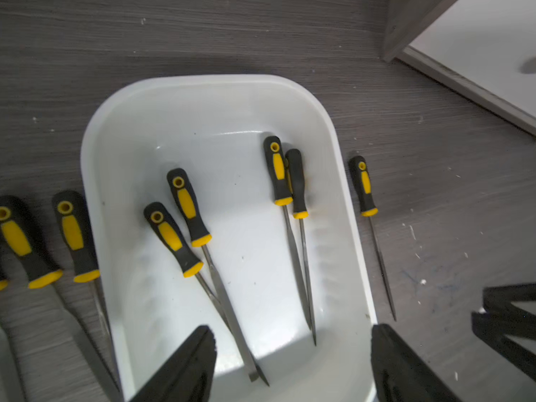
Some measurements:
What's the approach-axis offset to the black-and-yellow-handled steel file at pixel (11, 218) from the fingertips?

About 7.3 cm

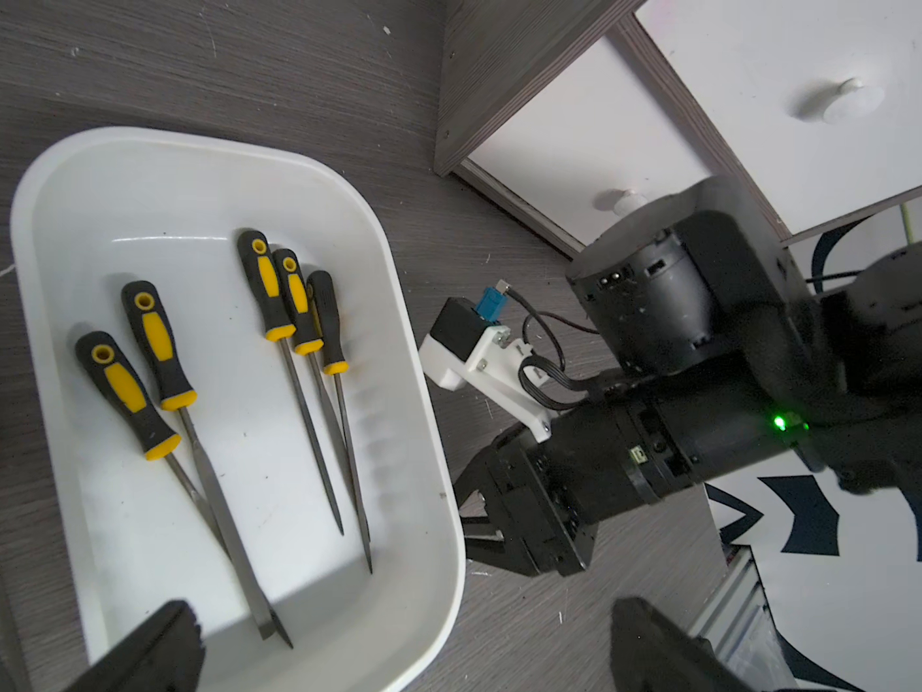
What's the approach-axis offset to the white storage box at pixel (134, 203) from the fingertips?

About 15.8 cm

